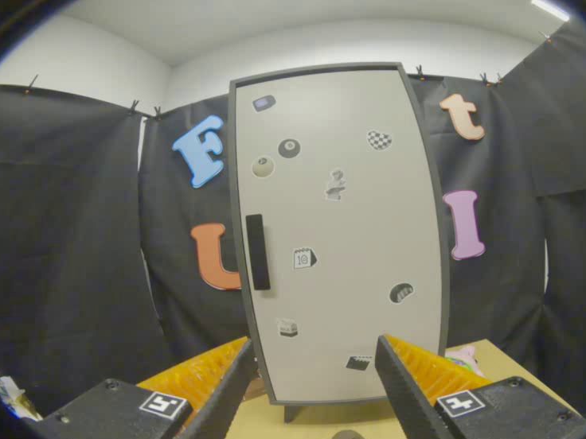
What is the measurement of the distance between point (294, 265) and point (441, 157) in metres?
0.822

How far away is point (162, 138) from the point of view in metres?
1.116

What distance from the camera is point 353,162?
0.382 m

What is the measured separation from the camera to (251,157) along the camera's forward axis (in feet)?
1.355

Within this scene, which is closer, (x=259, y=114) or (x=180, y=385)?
(x=180, y=385)

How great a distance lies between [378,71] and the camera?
1.259 feet

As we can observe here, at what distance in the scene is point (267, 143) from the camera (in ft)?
1.344

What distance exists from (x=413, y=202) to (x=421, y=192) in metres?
0.023

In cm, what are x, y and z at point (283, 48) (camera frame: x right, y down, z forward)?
(-9.2, -138.3, 140.1)

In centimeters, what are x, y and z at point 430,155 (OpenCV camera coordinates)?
(21.9, -12.4, 36.1)

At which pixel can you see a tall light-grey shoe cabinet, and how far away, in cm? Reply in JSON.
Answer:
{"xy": [342, 235], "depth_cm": 37.8}

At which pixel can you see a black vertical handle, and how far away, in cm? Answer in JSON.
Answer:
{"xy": [257, 252], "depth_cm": 39.3}

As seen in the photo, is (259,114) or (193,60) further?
(193,60)

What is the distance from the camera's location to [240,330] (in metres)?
0.929

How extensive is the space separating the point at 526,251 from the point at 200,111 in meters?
1.639

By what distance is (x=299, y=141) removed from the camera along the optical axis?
40.0cm

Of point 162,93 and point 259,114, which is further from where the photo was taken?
point 162,93

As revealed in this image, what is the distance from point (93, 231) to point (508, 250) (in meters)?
1.748

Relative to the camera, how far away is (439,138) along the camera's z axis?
85.5 centimetres
